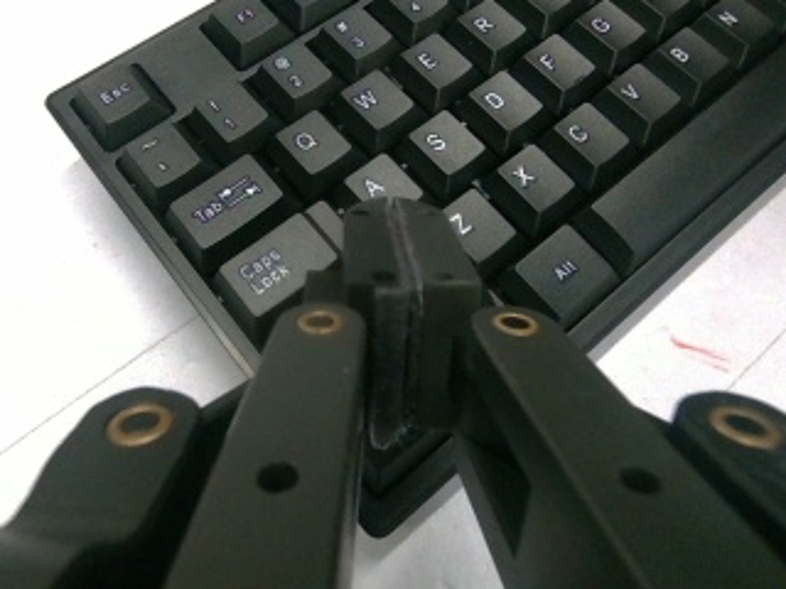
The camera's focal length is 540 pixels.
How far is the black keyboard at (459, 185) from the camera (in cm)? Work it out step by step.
Physical span ≈ 15.5 cm
Edge pixels: (106, 185), (767, 185)
Span in pixels = 767 − 106 = 661 px
Depth = focal length × physical span ÷ span in pixels = 540 × 15.5 ÷ 661 = 12.7 cm
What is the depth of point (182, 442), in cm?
5.7
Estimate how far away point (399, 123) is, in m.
0.124
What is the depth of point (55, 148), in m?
0.145
